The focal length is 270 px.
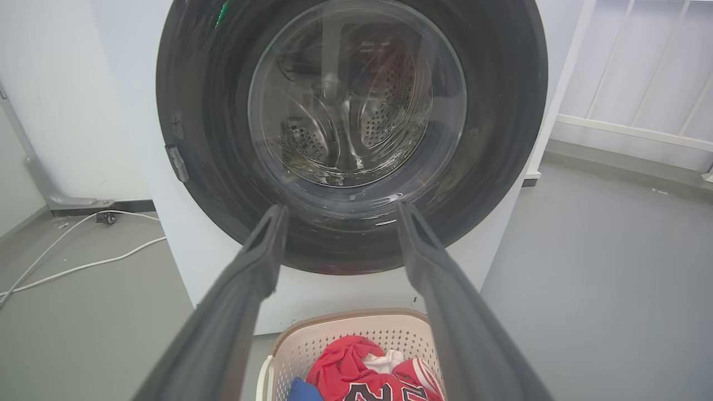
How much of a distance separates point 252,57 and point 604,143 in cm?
202.5

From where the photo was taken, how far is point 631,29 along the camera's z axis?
4.132ft

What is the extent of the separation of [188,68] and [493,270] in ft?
2.846

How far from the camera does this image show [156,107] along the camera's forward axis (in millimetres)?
333

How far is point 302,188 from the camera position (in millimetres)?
450

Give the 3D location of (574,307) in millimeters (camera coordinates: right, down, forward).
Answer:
(583, 299, 698)

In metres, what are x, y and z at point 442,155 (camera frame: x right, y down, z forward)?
(0.143, -0.062, 0.438)

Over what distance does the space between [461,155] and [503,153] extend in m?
0.058

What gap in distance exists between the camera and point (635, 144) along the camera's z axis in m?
1.461

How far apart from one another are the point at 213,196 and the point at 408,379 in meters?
0.443

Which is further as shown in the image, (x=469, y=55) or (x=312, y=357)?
(x=312, y=357)

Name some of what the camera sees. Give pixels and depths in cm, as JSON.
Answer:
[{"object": "perforated steel drum", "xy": [345, 112], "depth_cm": 42.0}]

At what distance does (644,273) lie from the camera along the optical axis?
0.796 metres

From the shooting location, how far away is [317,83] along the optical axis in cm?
38.3

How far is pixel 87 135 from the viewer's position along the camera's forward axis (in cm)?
85.4

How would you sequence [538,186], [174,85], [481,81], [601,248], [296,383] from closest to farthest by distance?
[174,85] < [481,81] < [296,383] < [601,248] < [538,186]

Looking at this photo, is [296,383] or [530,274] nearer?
[296,383]

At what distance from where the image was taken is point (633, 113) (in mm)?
1407
